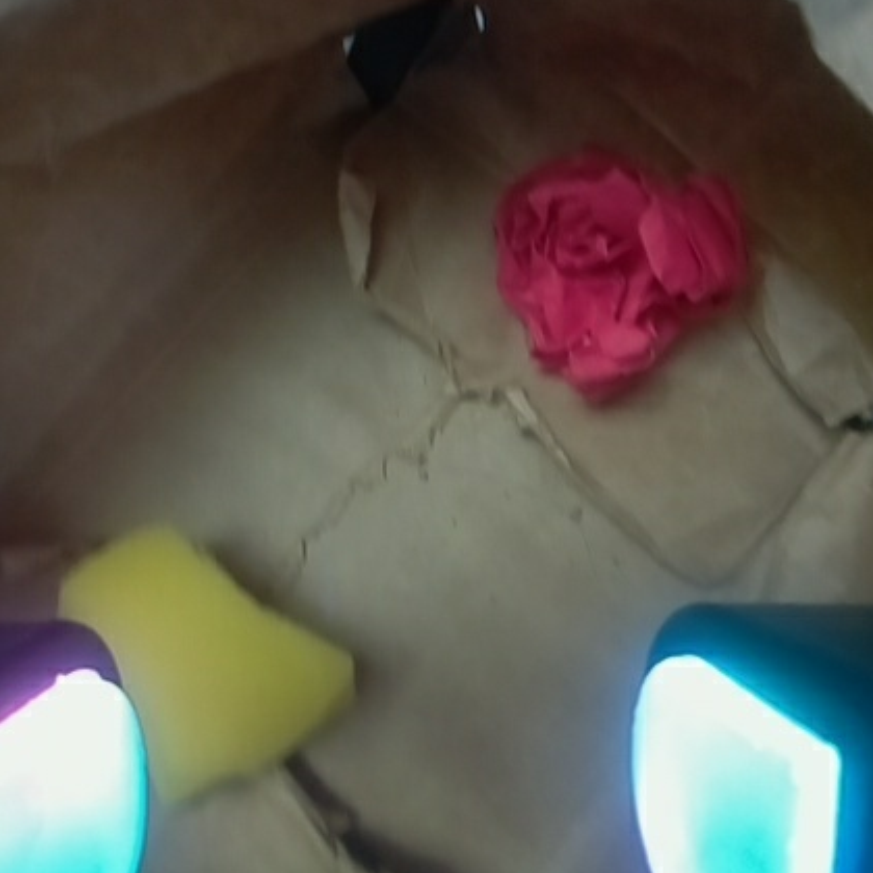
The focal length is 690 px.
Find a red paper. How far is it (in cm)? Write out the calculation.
Pixel: (616, 260)
Opposite edges: (526, 326), (700, 174)
Span in pixels = √((700 − 526)² + (326 − 174)²) = 231 px
Real span ≈ 5.6 cm
Depth = focal length × real span / span in pixels = 690 × 5.6 / 231 = 16.7 cm
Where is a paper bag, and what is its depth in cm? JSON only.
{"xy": [46, 229], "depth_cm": 16.2}
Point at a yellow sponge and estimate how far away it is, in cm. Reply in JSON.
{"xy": [206, 653], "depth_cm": 14.7}
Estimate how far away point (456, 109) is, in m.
0.20
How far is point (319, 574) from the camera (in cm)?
19.1
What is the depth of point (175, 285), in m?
0.20
